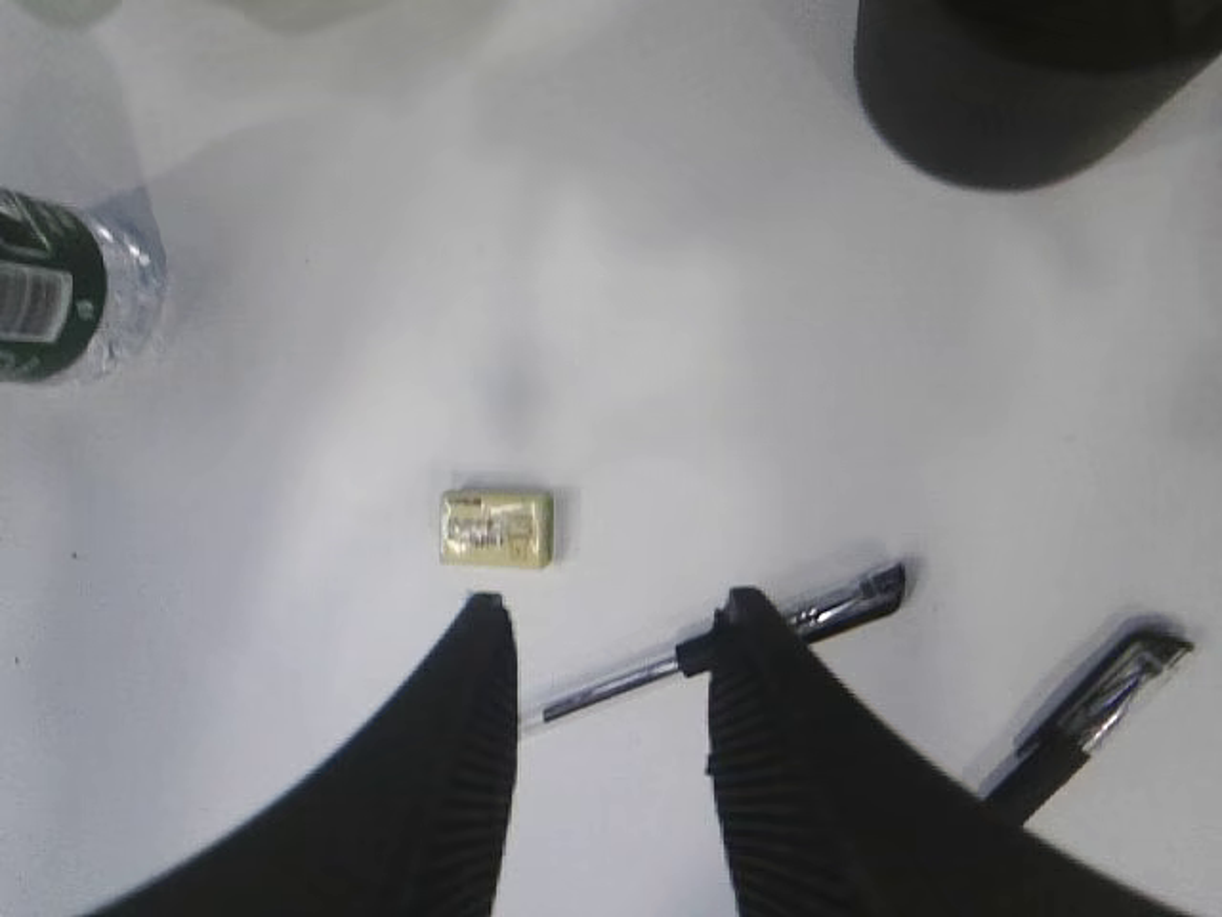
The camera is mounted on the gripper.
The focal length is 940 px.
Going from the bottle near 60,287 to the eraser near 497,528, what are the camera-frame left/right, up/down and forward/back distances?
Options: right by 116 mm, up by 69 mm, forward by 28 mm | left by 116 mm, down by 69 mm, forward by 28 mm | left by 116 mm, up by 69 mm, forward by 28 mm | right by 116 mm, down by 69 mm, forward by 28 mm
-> right by 116 mm, down by 69 mm, forward by 28 mm
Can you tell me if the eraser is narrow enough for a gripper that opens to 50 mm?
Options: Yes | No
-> Yes
